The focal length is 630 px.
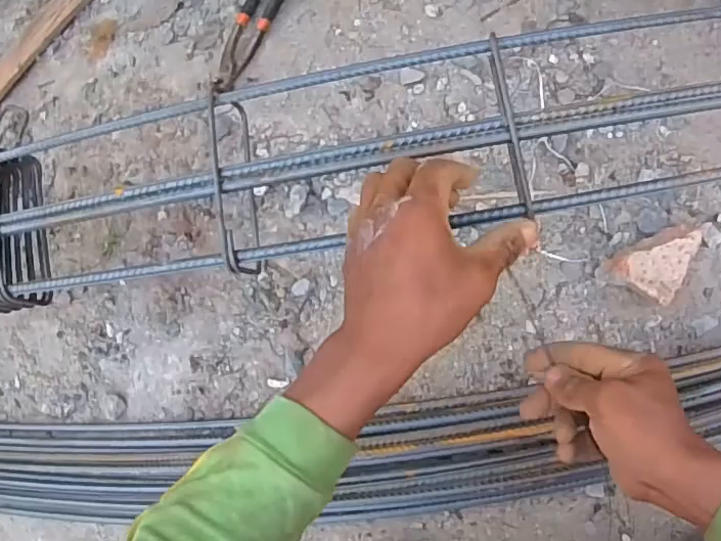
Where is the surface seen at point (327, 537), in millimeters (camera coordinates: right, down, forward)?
(-42, 272, 598)

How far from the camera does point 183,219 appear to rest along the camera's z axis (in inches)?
27.25

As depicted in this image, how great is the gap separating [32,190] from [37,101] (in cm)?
28.1

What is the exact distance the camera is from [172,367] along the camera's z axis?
0.67 meters

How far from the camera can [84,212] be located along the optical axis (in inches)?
19.57

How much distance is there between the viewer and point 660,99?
43.3 cm

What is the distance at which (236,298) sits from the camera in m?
0.67

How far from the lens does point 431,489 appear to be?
0.59m

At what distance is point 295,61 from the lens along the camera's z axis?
2.282 ft

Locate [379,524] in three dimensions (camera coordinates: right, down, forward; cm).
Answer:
(1.1, 25.6, 59.5)

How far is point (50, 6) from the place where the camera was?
798 mm

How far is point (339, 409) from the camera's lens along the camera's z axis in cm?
33.3

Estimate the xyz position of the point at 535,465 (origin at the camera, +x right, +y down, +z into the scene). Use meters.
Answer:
(0.165, 0.196, 0.582)
